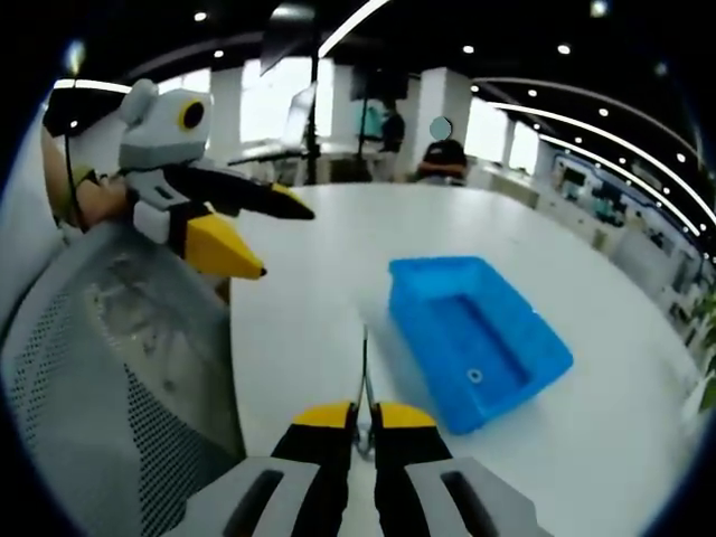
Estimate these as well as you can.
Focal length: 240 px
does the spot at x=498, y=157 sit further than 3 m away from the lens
Yes
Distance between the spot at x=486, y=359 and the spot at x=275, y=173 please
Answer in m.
~2.30 m
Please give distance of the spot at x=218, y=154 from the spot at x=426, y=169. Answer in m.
~3.35 m
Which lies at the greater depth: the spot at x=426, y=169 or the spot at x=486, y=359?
The spot at x=426, y=169
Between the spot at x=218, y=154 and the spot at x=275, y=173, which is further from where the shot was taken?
The spot at x=218, y=154
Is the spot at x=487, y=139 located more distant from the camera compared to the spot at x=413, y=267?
Yes
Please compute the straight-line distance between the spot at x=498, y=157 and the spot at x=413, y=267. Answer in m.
~5.67 m
